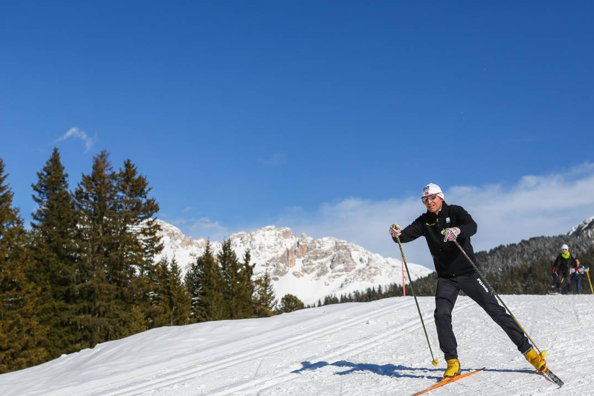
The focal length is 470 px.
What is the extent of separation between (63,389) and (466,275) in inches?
283

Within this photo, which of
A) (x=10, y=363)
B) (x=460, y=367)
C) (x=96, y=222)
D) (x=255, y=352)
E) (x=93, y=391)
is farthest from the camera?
(x=96, y=222)

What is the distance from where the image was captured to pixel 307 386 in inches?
252

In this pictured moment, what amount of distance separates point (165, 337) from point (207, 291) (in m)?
27.7

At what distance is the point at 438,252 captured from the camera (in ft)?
19.6

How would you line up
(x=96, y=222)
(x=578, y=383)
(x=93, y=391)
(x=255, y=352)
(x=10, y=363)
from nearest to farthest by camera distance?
1. (x=578, y=383)
2. (x=93, y=391)
3. (x=255, y=352)
4. (x=10, y=363)
5. (x=96, y=222)

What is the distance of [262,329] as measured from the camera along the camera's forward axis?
12.6 meters

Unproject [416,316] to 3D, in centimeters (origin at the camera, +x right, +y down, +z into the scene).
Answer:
(305, 302, 1196)

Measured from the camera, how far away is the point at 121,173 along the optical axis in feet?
97.8

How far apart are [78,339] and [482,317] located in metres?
23.0

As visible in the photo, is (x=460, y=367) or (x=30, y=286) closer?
(x=460, y=367)

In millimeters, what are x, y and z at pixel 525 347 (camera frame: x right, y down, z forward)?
(2630, 1718, 5410)

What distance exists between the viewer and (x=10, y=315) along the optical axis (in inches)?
879

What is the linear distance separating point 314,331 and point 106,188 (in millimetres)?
20867

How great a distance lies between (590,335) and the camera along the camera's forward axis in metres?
7.59

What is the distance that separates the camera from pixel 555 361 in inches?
243

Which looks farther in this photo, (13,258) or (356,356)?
(13,258)

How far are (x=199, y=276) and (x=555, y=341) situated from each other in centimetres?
3560

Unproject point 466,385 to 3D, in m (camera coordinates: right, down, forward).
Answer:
(1.95, 2.17, 5.42)

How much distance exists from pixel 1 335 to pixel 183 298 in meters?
17.3

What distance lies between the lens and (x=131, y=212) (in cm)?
2813

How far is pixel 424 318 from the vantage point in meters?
11.9

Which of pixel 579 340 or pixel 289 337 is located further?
pixel 289 337
